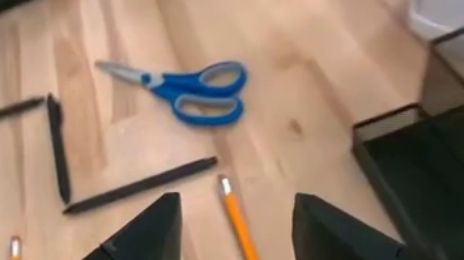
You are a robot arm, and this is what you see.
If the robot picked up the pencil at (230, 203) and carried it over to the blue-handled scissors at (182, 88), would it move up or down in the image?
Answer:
up
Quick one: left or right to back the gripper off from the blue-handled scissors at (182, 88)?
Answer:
right
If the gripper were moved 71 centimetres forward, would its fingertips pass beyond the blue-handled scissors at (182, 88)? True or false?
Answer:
true
